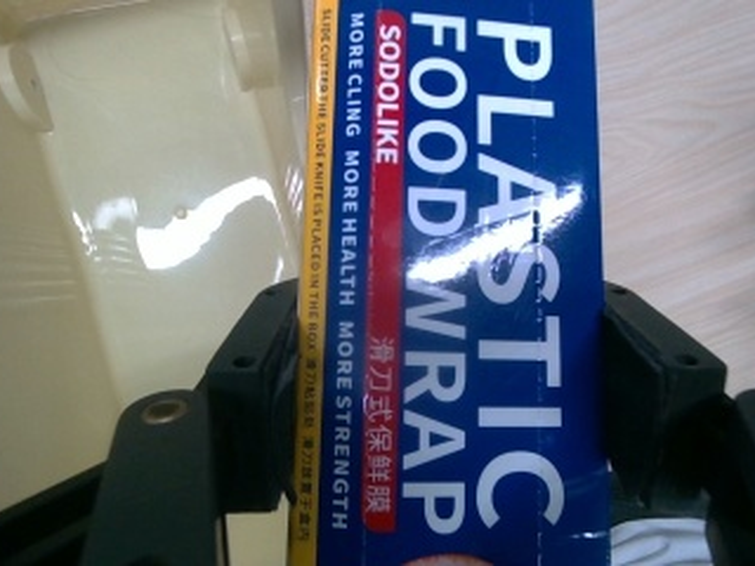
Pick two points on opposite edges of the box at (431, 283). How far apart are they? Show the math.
Physical span: about 5.4 cm
Opposite edges: (300, 283), (600, 283)
Apparent span = 600 - 300 = 300 px
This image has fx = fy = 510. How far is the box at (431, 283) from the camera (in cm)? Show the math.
Distance from the camera = focal length * physical span / apparent span = 510 * 5.4 / 300 = 9.2 cm
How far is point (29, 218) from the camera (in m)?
0.285
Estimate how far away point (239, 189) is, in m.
0.345
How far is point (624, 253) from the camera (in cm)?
40.8
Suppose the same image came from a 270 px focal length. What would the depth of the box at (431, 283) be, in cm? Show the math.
Distance from the camera = focal length * physical span / apparent span = 270 * 5.4 / 300 = 4.9 cm
